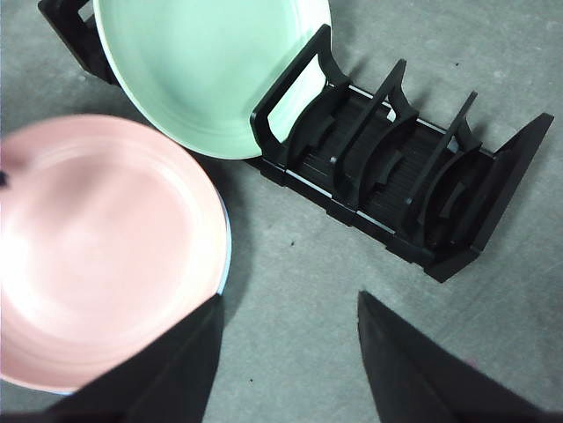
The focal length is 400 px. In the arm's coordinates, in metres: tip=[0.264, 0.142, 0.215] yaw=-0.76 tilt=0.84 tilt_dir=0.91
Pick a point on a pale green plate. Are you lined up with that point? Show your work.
Pale green plate: at (194, 62)
Spot straight below the gripper: (313, 366)
Gap right in the image ≈ -0.085 m
Gap up in the image ≈ 0.210 m
Image right, in the arm's axes = (cos(yaw), sin(yaw)) = (cos(-0.76), sin(-0.76)) = (0.725, -0.689)
Image up, in the arm's axes = (-sin(yaw), cos(yaw)) = (0.689, 0.725)
Move = gap right × image right + gap up × image up = -0.085 × (0.725, -0.689) + 0.210 × (0.689, 0.725) = (0.083, 0.211) m
Goal = tip + move = (0.264, 0.142) + (0.083, 0.211) = (0.347, 0.353) m
Distance to move = √(0.083² + 0.211²) = 0.227 m
Lined up (within 0.02 m)? 0.227 ≥ 0.02, so no
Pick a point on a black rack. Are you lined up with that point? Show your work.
Black rack: at (419, 185)
Spot straight below the gripper: (313, 366)
Gap right in the image ≈ 0.073 m
Gap up in the image ≈ 0.101 m
Image right, in the arm's axes = (cos(yaw), sin(yaw)) = (cos(-0.76), sin(-0.76)) = (0.725, -0.689)
Image up, in the arm's axes = (-sin(yaw), cos(yaw)) = (0.689, 0.725)
Move = gap right × image right + gap up × image up = 0.073 × (0.725, -0.689) + 0.101 × (0.689, 0.725) = (0.123, 0.023) m
Goal = tip + move = (0.264, 0.142) + (0.123, 0.023) = (0.387, 0.165) m
Distance to move = √(0.123² + 0.023²) = 0.125 m
Lined up (within 0.02 m)? 0.125 ≥ 0.02, so no
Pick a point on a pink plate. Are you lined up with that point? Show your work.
Pink plate: at (114, 244)
Spot straight below the gripper: (313, 366)
Gap right in the image ≈ -0.163 m
Gap up in the image ≈ 0.092 m
Image right, in the arm's axes = (cos(yaw), sin(yaw)) = (cos(-0.76), sin(-0.76)) = (0.725, -0.689)
Image up, in the arm's axes = (-sin(yaw), cos(yaw)) = (0.689, 0.725)
Move = gap right × image right + gap up × image up = -0.163 × (0.725, -0.689) + 0.092 × (0.689, 0.725) = (-0.055, 0.179) m
Goal = tip + move = (0.264, 0.142) + (-0.055, 0.179) = (0.209, 0.321) m
Distance to move = √((-0.055)² + 0.179²) = 0.187 m
Lined up (within 0.02 m)? 0.187 ≥ 0.02, so no
